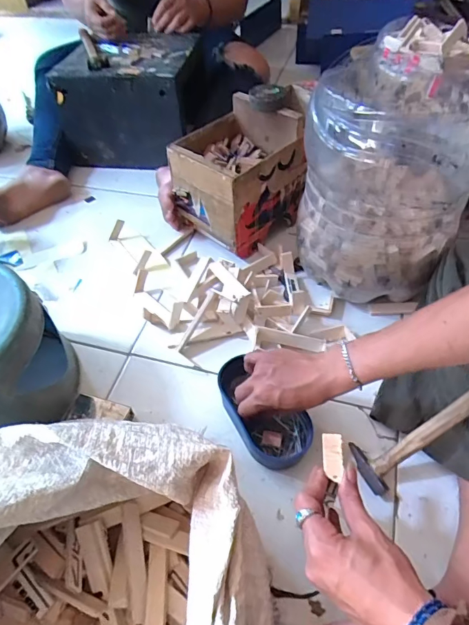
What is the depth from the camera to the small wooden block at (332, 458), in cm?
43.2
